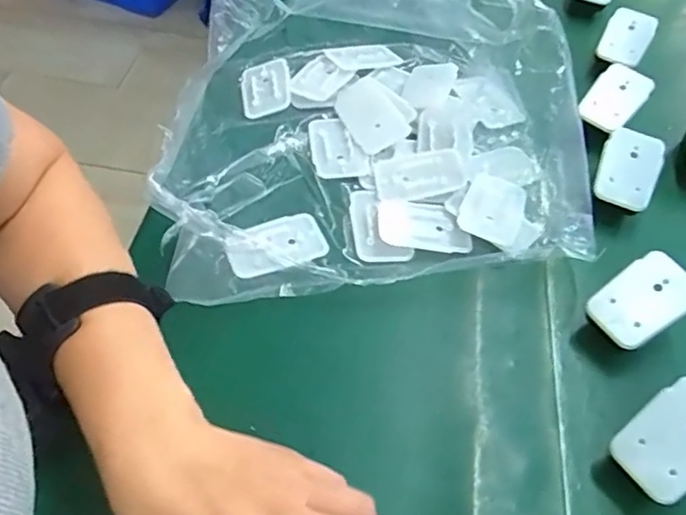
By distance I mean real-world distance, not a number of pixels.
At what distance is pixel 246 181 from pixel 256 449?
21.1 centimetres

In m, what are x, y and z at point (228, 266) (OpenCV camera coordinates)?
(-0.079, 0.006, 0.403)

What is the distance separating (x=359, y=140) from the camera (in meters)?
0.48

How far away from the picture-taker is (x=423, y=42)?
0.56 meters

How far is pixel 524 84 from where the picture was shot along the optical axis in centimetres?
46.1

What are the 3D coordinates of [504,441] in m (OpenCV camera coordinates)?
(0.094, 0.107, 0.340)

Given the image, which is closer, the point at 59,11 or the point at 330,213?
the point at 330,213

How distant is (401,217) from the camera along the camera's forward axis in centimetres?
43.2

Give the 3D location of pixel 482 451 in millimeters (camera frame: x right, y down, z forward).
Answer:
(80, 111, 333)

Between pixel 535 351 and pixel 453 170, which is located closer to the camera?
pixel 535 351

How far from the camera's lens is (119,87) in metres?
1.58

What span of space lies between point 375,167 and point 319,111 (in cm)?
8.1

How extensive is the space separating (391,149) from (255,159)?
112mm

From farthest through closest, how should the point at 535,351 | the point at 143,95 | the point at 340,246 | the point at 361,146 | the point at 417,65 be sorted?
the point at 143,95, the point at 417,65, the point at 361,146, the point at 340,246, the point at 535,351

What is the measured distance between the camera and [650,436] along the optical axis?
1.059ft

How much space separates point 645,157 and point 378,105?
0.21m

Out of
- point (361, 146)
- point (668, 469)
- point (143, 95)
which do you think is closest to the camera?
point (668, 469)

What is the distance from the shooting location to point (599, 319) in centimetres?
37.4

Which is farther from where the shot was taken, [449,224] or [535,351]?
[449,224]

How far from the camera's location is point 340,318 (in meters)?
0.38

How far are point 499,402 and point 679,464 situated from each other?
0.325 feet

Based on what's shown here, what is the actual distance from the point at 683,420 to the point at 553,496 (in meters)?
0.08

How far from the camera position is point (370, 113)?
48.8 cm
